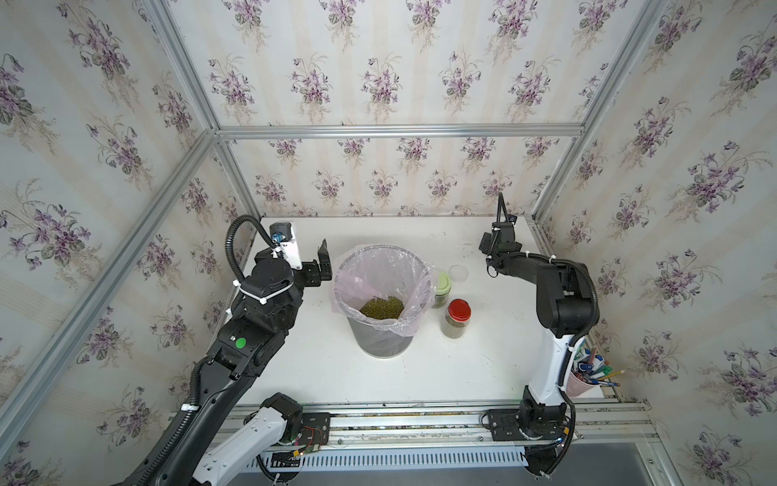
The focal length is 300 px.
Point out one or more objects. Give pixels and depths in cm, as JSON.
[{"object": "red lid bean jar", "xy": [459, 309], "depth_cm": 82.6}, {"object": "green lid bean jar", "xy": [444, 282], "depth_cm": 91.3}, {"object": "mesh bin with pink bag", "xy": [391, 299], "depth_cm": 94.3}]
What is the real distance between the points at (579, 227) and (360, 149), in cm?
82.4
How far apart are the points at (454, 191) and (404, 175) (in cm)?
22.0
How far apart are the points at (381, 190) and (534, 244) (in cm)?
63.9
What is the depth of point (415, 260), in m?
0.764
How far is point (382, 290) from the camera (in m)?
0.919
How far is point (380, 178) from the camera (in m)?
1.145
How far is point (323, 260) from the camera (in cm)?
58.2
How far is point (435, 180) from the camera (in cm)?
116.2
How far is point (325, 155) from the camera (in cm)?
106.6
